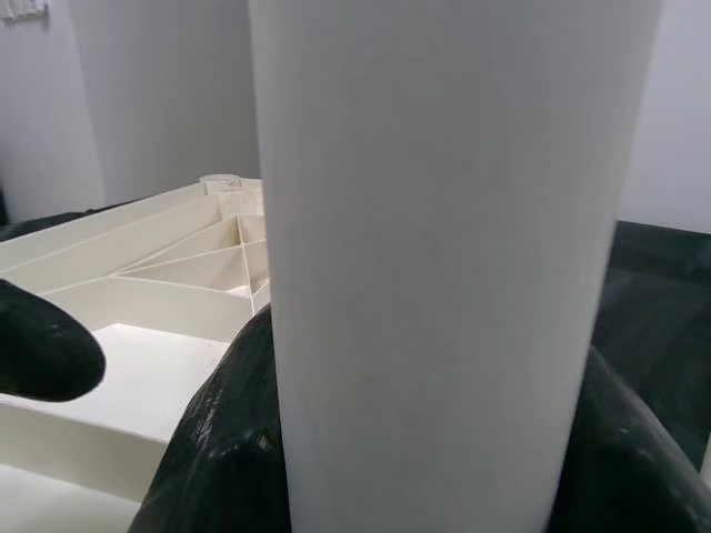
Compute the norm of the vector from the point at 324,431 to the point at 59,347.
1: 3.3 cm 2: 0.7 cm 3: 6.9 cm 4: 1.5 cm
3

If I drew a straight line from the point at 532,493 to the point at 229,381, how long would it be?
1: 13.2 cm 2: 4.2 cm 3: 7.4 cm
2

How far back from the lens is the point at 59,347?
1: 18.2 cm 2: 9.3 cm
2

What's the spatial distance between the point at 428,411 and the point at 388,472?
1.0 cm

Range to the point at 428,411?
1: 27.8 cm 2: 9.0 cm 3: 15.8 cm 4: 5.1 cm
4

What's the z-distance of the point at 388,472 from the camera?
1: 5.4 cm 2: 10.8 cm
1

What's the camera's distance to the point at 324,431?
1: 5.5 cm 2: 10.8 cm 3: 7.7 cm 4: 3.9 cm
1

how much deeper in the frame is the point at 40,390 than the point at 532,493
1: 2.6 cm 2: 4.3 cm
2

